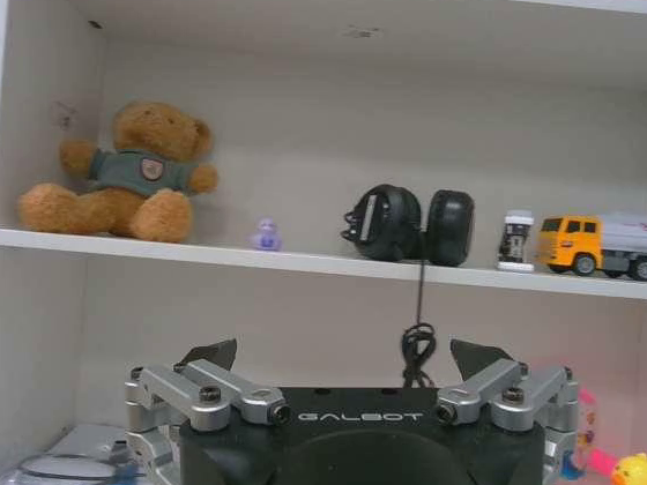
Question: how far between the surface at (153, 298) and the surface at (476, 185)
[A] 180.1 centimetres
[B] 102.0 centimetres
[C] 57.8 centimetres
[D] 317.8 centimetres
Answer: C

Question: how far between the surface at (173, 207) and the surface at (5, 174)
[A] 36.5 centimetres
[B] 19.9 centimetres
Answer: B

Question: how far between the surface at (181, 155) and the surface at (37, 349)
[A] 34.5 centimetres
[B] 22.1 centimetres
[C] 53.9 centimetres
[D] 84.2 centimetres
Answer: A

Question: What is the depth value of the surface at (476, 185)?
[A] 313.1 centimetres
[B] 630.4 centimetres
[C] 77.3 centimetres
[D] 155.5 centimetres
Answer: C

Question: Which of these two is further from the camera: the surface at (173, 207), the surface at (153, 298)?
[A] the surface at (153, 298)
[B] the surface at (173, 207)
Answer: A

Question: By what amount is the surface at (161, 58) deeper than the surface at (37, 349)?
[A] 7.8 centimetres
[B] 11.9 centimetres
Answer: B

